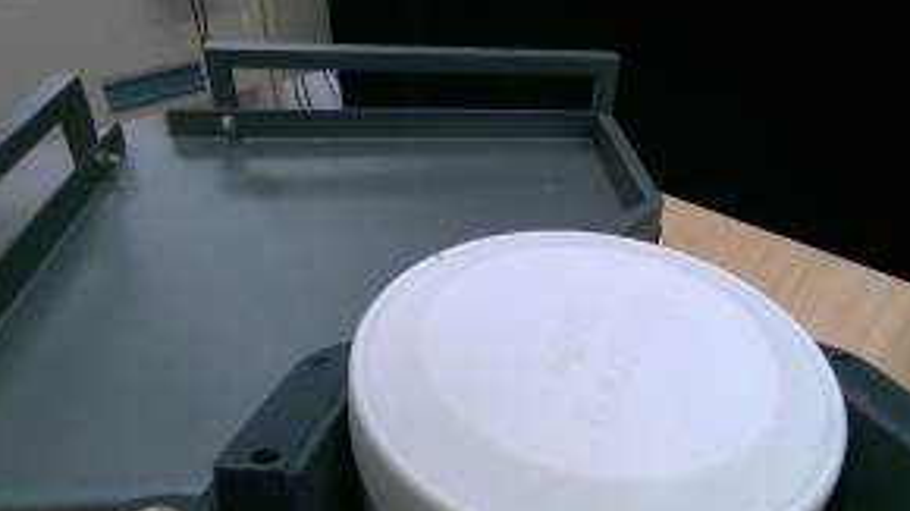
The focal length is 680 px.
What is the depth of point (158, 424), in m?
0.254
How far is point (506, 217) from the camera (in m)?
0.391
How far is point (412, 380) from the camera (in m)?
0.074
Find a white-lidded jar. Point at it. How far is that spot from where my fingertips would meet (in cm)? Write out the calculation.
Where the fingertips would meet: pixel (560, 391), depth ≈ 11.4 cm
White-lidded jar: pixel (597, 402), depth ≈ 7.3 cm
Ahead = object depth − fingertip depth = 7.3 − 11.4 = -4.1 cm
Right of the fingertips ≈ 0.1 cm
Down from the fingertips ≈ -0.1 cm
Straight-line distance = √(ahead² + right² + down²) = √((-4.1)² + 0.1² + (-0.1)²) = 4.1 cm
